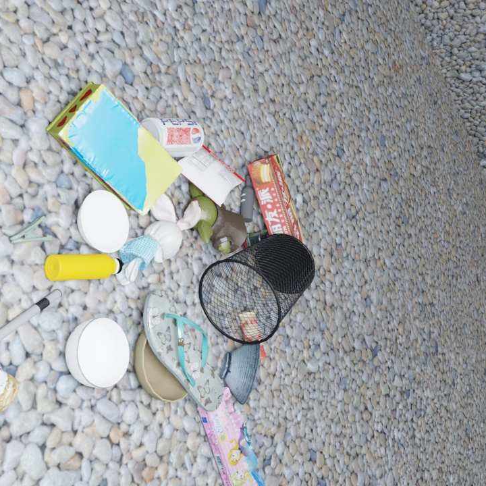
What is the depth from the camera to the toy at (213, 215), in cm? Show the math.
Edge pixels: (190, 196), (247, 234)
True size across the line of sight ≈ 14.3 cm
Apparent size = √((247 − 190)² + (234 − 196)²) = 69 px
Focal length ≈ 620 px
Depth = focal length × true size ÷ apparent size = 620 × 14.3 ÷ 69 = 128.5 cm
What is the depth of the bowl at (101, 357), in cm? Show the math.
Edge pixels: (97, 318), (97, 388)
True size across the line of sight ≈ 11.6 cm
Apparent size = 388 − 318 = 70 px
Depth = focal length × true size ÷ apparent size = 620 × 11.6 ÷ 70 = 102.7 cm
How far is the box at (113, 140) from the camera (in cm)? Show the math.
Edge pixels: (69, 102), (162, 193)
True size across the line of sight ≈ 22.9 cm
Apparent size = √((162 − 69)² + (193 − 102)²) = 130 px
Depth = focal length × true size ÷ apparent size = 620 × 22.9 ÷ 130 = 109.2 cm
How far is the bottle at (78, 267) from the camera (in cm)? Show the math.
Edge pixels: (44, 268), (121, 267)
True size across the line of sight ≈ 13.0 cm
Apparent size = √((121 − 44)² + (268 − 267)²) = 77 px
Depth = focal length × true size ÷ apparent size = 620 × 13.0 ÷ 77 = 104.7 cm
